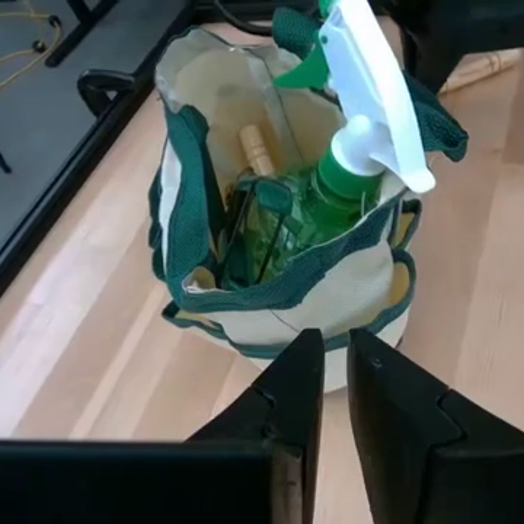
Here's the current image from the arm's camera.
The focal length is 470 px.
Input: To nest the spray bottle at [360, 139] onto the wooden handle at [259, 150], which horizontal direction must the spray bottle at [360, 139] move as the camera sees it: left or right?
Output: left
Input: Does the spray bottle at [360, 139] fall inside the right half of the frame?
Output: yes
